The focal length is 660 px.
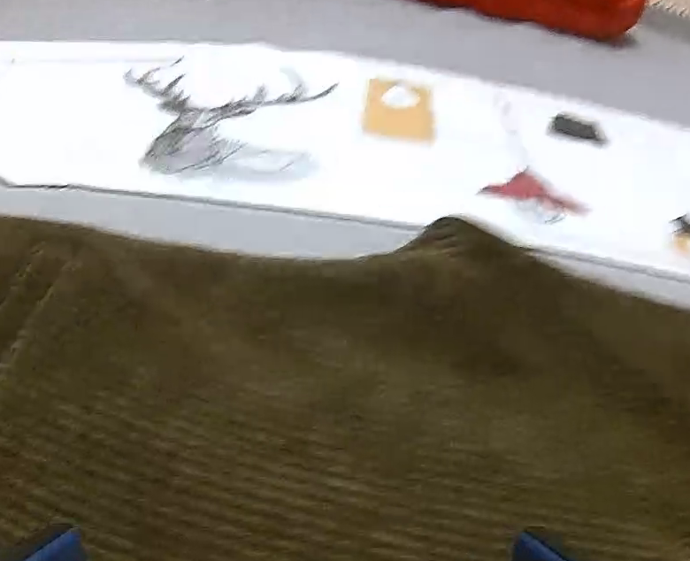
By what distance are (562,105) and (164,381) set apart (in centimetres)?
51.7

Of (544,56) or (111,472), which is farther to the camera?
(544,56)

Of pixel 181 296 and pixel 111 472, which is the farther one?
pixel 181 296

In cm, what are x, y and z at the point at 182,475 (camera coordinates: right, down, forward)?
(-5.8, 6.9, 22.3)

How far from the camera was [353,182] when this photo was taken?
439mm

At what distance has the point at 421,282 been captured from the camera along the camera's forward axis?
315 mm

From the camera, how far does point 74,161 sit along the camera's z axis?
0.429m

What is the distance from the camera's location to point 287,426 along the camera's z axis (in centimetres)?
25.1

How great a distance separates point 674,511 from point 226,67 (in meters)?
0.518

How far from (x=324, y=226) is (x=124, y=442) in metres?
0.201

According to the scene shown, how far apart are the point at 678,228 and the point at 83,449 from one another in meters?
0.436

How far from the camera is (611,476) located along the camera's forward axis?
25.3cm

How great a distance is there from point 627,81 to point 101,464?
75.5cm

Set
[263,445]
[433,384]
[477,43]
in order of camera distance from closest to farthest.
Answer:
[263,445]
[433,384]
[477,43]

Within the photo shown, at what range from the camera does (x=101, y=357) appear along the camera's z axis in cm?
25.1

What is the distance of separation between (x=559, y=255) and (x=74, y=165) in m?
0.327

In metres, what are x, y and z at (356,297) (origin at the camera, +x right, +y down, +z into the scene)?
(0.006, 0.008, 0.309)

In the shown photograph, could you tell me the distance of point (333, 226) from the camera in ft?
1.289

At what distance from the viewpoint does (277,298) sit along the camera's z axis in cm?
30.3

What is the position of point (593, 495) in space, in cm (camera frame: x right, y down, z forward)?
(10.2, 8.4, 24.4)

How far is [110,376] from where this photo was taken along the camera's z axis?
24.6 cm

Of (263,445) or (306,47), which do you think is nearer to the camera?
(263,445)

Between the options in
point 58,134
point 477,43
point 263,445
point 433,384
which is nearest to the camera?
point 263,445
